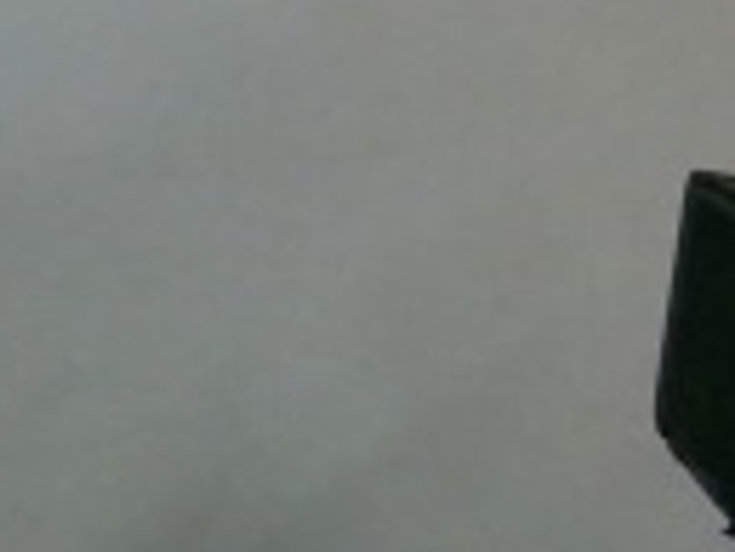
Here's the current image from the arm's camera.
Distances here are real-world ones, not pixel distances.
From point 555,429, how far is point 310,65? 6.2 cm
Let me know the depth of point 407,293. 16.3 cm
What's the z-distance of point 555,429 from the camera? 15.6 cm
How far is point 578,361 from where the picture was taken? 16.1 cm
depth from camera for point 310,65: 18.0 cm
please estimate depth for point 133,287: 16.0 cm
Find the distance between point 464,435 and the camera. 15.5 cm
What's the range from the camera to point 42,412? 15.1 cm
